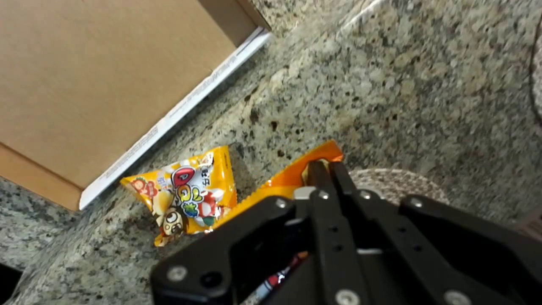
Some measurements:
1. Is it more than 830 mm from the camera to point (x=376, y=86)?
nope
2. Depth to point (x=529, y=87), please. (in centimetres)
Roughly 40.3 cm from the viewpoint.
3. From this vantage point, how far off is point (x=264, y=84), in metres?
That's 0.310 m.
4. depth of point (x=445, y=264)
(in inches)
Close to 3.2 in.
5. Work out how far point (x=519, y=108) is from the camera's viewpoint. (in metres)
The depth is 0.416 m.
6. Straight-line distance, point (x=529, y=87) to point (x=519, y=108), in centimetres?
Just about 2.8 cm.
